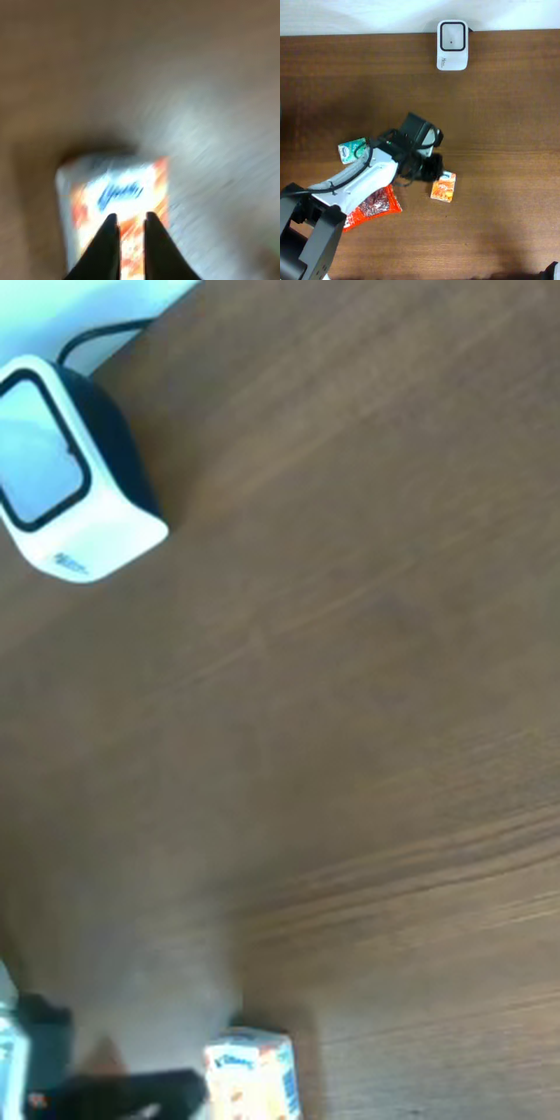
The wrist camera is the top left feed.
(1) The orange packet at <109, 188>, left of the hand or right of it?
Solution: Left.
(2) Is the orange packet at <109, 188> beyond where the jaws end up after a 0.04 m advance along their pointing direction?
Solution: Nope.
